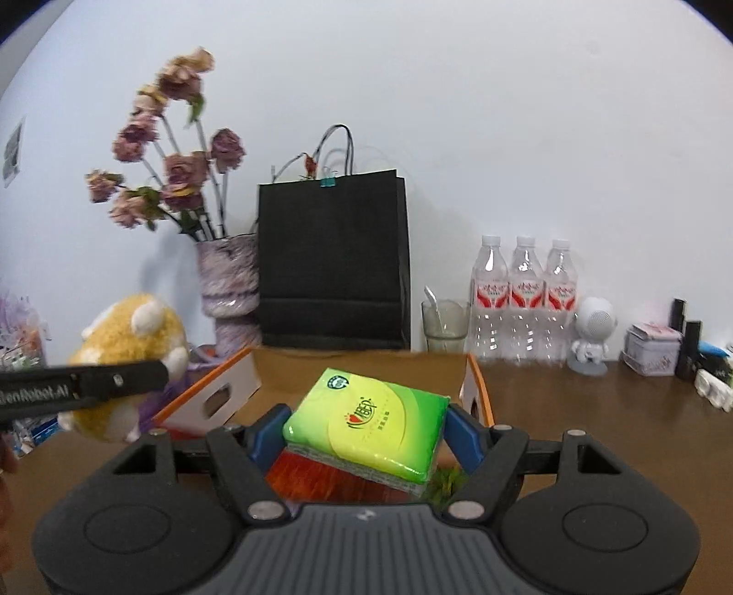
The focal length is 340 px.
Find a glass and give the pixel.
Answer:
(445, 323)

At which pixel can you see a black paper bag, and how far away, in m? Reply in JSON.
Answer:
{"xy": [332, 261], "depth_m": 0.533}

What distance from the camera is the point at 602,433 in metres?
0.346

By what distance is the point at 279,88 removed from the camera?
0.555 metres

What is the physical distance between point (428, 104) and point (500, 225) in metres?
0.258

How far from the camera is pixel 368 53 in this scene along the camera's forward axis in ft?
1.630

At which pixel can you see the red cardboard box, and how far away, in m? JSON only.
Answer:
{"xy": [229, 396], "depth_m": 0.435}

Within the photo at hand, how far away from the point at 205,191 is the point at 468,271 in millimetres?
550

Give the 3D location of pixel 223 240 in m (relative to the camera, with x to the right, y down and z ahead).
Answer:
(-0.257, -0.160, 0.554)

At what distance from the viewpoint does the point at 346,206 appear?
50.7 centimetres

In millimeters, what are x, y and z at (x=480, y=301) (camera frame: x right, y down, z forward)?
(187, -47, 545)

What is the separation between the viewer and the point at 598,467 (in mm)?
69

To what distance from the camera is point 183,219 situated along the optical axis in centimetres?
55.3

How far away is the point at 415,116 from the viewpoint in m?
0.523

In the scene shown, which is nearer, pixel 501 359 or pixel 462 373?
pixel 462 373

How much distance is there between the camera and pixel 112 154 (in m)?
0.696

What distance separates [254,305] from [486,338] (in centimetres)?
42.6

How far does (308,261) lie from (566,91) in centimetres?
58.2

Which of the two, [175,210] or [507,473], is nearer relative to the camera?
[507,473]

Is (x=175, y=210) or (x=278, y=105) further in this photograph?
(x=278, y=105)

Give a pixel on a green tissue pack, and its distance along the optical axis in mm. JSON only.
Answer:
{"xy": [369, 428], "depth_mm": 122}
